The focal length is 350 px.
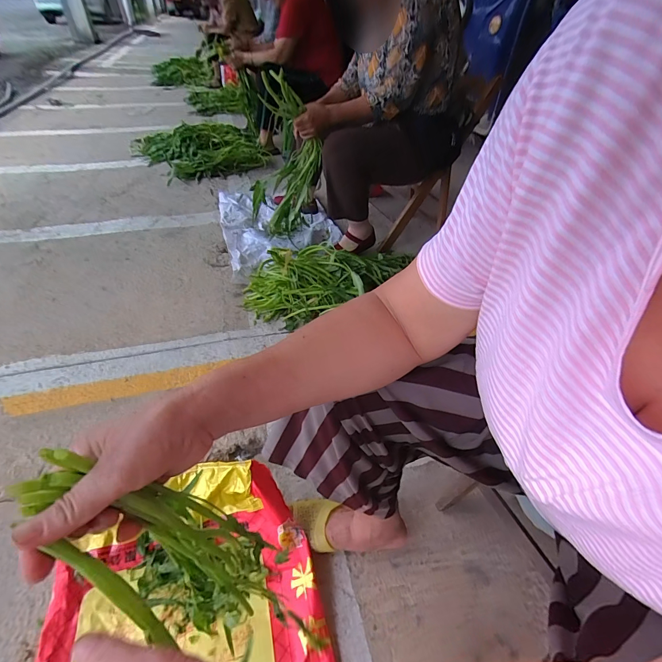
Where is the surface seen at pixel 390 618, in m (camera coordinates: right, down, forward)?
(0.102, 0.493, 0.597)

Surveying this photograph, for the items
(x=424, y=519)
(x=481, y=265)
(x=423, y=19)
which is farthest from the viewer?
(x=423, y=19)

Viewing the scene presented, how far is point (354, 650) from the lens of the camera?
566mm

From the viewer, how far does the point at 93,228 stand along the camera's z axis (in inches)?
60.67

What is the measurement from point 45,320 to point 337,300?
0.895 m

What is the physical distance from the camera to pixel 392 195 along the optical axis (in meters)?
1.981

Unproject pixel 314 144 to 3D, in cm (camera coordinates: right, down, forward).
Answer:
(-5.4, -60.9, 113.6)

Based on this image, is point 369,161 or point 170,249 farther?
point 170,249

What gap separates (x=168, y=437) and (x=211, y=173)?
218.9cm

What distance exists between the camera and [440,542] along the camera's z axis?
0.690 metres

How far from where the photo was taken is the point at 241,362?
28.8 centimetres

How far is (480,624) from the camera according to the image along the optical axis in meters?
0.599

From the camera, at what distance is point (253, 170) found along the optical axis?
2.216 m

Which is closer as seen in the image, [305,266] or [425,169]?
[305,266]

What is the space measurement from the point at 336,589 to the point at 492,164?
0.700m

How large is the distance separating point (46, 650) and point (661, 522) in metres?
0.793

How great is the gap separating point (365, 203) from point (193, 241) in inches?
28.98

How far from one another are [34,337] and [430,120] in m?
1.393

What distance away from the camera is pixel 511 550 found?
0.677 meters

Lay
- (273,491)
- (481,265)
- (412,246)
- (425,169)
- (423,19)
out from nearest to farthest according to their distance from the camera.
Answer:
(481,265) → (273,491) → (423,19) → (425,169) → (412,246)

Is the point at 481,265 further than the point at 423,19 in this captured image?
No

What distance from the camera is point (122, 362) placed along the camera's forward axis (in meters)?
0.951

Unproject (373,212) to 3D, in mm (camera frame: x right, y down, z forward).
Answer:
(210, -586, 1725)
